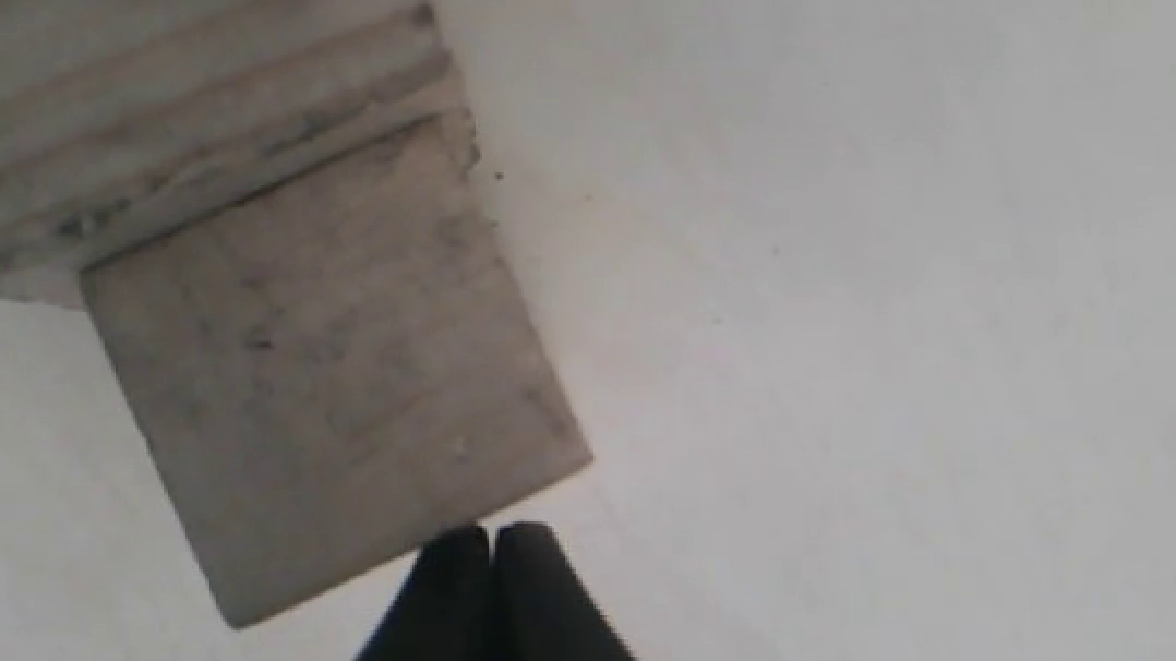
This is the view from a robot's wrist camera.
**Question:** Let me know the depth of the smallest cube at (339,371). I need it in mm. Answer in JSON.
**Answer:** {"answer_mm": 100}

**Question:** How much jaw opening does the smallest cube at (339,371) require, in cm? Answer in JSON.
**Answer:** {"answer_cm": 3.7}

